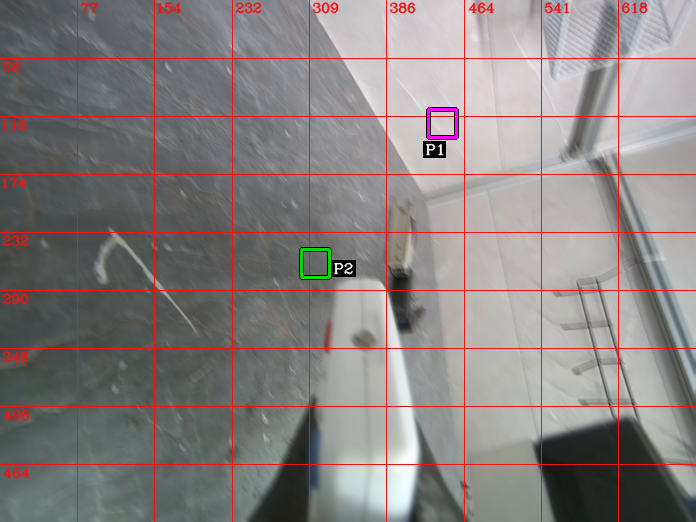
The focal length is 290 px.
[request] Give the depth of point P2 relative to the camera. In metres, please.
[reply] 0.303 m
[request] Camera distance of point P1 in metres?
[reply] 0.644 m
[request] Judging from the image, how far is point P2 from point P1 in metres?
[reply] 0.514 m
